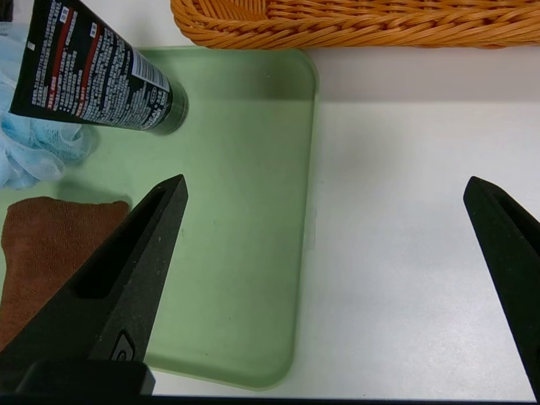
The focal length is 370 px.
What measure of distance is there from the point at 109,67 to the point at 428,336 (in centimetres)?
28.5

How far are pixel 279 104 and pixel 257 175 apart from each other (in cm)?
6.0

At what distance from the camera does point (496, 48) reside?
0.867 feet

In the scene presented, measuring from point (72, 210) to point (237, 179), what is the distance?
0.427 feet

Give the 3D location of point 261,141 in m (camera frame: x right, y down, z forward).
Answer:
(-0.007, -0.050, 0.303)

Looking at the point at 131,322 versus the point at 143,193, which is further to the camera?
the point at 143,193

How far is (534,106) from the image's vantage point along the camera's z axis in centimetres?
25.4

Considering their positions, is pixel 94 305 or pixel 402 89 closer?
pixel 94 305

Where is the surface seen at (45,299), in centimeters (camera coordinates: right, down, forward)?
(-16.7, 7.3, 28.2)

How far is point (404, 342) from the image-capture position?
26.2 cm

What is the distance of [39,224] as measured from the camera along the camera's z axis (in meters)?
0.282

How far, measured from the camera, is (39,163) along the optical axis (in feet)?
0.974

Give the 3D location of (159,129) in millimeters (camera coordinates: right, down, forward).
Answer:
(-89, -59, 303)

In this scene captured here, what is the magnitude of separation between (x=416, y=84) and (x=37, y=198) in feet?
1.008

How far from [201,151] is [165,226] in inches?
8.40

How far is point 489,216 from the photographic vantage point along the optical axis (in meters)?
0.106

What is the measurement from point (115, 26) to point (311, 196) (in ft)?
0.824

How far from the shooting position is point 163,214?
0.352 feet

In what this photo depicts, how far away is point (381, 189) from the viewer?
0.276m

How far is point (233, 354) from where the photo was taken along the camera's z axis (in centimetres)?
29.6

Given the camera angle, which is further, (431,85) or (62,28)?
(431,85)

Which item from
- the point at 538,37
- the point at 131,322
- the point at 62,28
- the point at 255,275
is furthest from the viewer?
the point at 255,275

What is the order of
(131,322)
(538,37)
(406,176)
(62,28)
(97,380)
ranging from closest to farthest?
(97,380) < (131,322) < (538,37) < (62,28) < (406,176)
